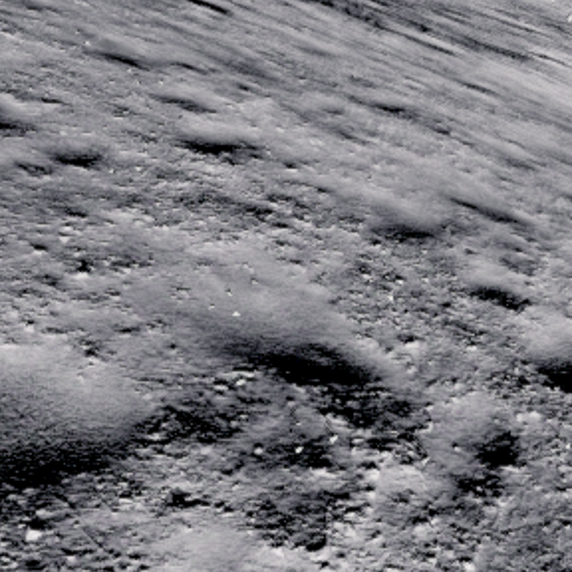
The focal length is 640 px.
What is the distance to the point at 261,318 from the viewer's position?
184 inches

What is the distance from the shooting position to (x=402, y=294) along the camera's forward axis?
17.8 ft

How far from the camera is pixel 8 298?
4212 millimetres

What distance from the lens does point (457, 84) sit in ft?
41.3

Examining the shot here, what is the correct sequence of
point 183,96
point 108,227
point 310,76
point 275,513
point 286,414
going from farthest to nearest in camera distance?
1. point 310,76
2. point 183,96
3. point 108,227
4. point 286,414
5. point 275,513

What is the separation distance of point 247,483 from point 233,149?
4.05m

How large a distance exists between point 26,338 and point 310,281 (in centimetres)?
207

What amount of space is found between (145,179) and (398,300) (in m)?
2.42

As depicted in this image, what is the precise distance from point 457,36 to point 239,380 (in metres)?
16.6

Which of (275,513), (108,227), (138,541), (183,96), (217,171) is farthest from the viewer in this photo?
(183,96)

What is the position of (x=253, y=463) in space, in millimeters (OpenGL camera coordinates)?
(-140, -944, -3684)

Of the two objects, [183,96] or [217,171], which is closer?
[217,171]

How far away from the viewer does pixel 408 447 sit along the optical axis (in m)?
4.05

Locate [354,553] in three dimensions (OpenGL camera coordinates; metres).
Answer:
(0.38, -1.34, -3.40)

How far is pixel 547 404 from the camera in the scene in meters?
4.77

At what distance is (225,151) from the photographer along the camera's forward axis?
21.9 feet

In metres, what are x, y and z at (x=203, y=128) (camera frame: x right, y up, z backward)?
(-0.84, 1.73, -6.99)

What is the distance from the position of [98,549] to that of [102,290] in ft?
5.86

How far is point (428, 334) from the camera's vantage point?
5.07 metres

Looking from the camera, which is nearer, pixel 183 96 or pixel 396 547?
pixel 396 547

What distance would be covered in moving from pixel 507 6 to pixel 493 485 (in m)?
29.2

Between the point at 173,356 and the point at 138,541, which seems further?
the point at 173,356

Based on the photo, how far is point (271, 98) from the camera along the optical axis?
8381 millimetres
